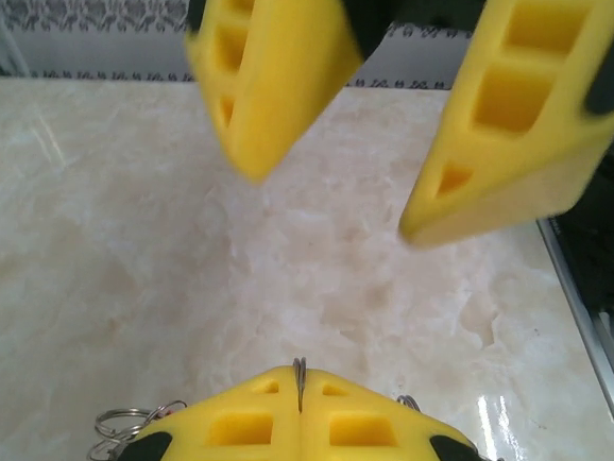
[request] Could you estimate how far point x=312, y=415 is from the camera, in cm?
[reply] approximately 6.9 cm
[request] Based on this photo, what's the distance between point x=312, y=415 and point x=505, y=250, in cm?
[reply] approximately 35.0 cm
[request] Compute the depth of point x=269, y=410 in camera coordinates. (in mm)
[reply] approximately 71 mm
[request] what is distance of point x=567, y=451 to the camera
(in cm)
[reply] approximately 25.9 cm
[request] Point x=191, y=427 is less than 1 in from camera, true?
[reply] no
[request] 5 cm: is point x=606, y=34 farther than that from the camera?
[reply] yes
